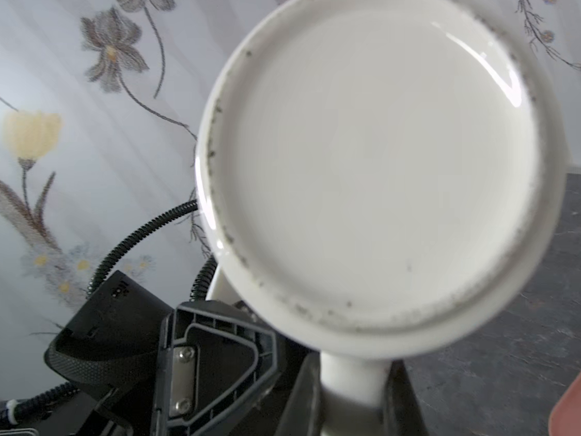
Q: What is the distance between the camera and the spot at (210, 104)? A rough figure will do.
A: The spot at (210, 104) sits about 7 cm away.
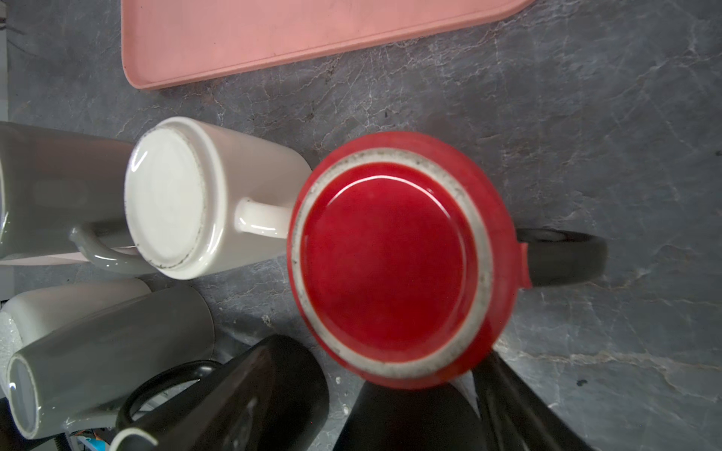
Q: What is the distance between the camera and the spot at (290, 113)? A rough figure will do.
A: The spot at (290, 113) sits about 20 cm away.
